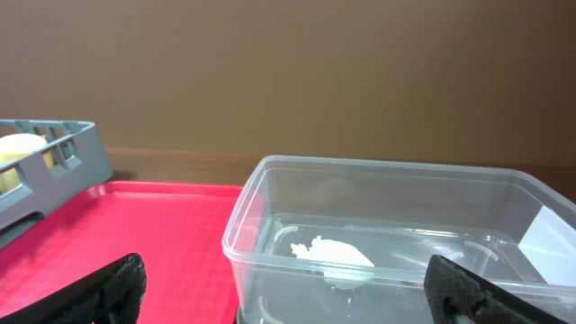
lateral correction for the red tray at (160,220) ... Left.
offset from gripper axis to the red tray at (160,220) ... Left 7.1 inches; down 7.1 inches.
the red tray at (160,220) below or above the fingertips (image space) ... Above.
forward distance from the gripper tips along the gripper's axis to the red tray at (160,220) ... 10.7 inches.
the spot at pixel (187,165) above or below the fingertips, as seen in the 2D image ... Above.
